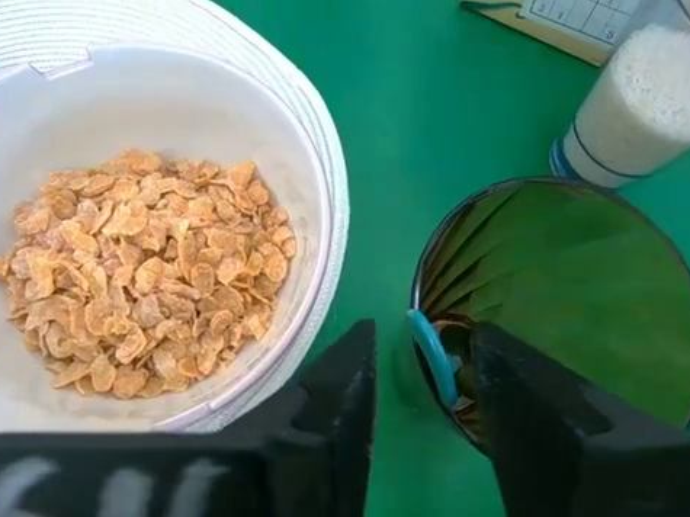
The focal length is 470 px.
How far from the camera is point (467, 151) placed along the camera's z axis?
0.356 m

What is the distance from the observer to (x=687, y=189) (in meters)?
0.346

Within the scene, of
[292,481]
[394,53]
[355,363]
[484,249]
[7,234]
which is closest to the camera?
[292,481]

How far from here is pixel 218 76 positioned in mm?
246

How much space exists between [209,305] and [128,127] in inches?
4.51

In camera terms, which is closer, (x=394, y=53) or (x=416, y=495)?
(x=416, y=495)

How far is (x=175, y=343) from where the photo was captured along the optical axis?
0.773ft

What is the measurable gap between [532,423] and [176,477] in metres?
0.059

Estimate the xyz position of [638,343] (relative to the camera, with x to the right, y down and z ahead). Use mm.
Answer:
(108, 31, 164)

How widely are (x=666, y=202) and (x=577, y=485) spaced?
361 millimetres

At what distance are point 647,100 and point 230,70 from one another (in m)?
0.221

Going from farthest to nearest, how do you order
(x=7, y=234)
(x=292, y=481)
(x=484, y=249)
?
(x=7, y=234) > (x=484, y=249) > (x=292, y=481)

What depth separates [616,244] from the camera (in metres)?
0.165

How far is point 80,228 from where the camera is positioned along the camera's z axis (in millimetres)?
240

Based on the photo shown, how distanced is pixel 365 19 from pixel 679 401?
36.8 centimetres

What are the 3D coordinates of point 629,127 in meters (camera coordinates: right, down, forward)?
(0.163, -0.076, 0.257)

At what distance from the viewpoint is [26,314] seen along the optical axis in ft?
0.780

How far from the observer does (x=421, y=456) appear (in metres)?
0.277

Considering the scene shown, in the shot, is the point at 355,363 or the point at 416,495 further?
the point at 416,495

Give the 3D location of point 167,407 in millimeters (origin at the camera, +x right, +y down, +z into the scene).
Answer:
(-82, 70, 223)

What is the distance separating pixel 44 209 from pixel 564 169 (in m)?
0.328

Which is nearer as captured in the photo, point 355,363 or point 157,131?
point 355,363

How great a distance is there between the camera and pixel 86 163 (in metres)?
0.272
